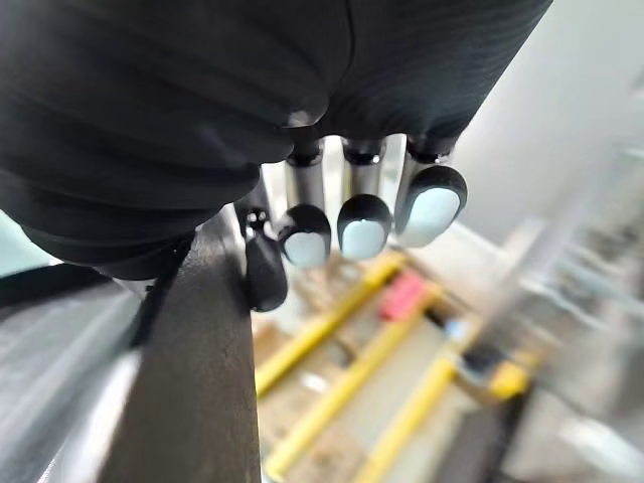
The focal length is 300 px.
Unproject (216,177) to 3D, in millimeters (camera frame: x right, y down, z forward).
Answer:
(-21, -16, 65)

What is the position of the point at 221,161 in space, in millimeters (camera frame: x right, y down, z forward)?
(-19, -19, 61)

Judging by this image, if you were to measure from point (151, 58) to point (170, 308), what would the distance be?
0.144 ft

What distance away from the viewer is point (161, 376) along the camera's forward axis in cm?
5.4

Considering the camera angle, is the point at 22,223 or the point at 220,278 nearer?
the point at 22,223

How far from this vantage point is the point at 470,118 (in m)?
0.086

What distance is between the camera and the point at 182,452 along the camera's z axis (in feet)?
0.175

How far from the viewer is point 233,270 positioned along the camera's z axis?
10.5 cm

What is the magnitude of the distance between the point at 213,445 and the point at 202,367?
0.015m

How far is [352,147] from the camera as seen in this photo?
106 mm

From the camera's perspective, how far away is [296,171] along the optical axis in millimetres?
111

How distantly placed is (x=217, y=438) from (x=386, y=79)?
84mm

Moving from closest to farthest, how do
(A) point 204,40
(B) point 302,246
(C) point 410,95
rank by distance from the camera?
(A) point 204,40 < (C) point 410,95 < (B) point 302,246

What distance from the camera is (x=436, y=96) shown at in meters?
0.073

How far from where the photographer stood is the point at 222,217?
11.2 centimetres

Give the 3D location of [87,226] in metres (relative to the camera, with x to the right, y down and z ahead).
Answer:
(-0.045, -0.006, 0.060)

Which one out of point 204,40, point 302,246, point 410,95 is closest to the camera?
point 204,40

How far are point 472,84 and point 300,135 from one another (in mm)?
44

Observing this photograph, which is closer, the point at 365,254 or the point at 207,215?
the point at 207,215

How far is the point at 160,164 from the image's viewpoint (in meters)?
0.056

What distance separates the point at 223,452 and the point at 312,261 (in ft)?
0.261

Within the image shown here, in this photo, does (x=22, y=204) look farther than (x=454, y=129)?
No
